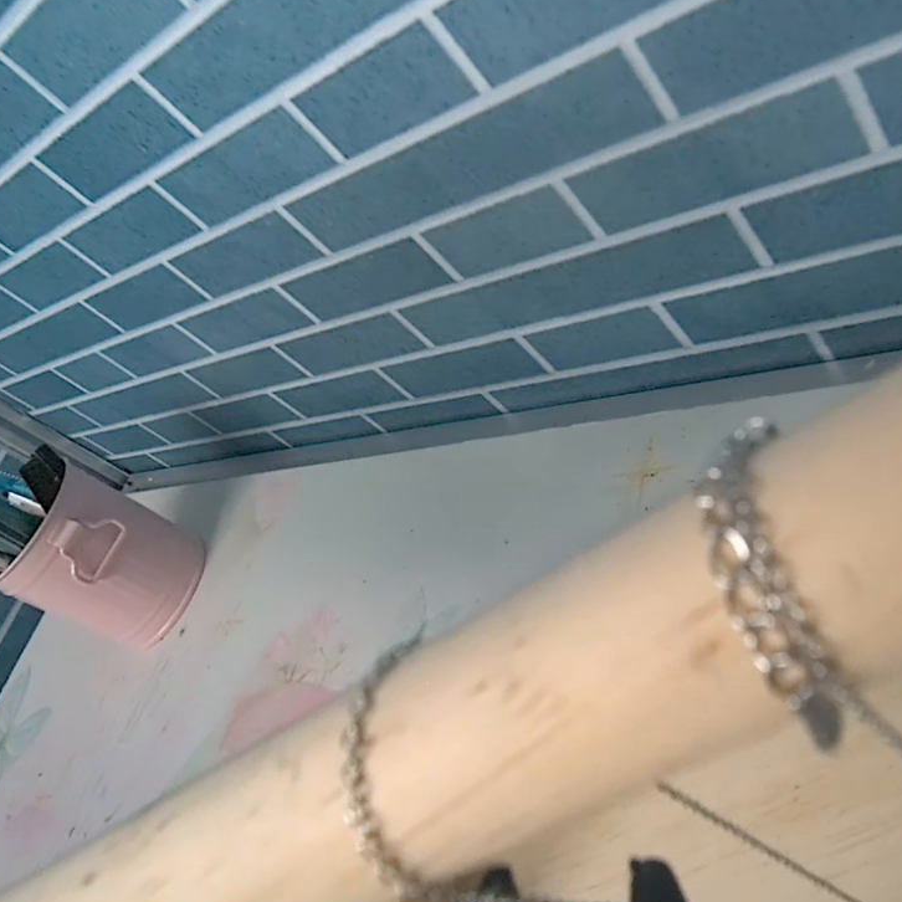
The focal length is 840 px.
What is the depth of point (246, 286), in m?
0.508
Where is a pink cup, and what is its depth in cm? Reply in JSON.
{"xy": [107, 565], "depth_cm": 58.5}
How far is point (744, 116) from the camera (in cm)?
31.0
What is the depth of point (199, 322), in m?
0.563
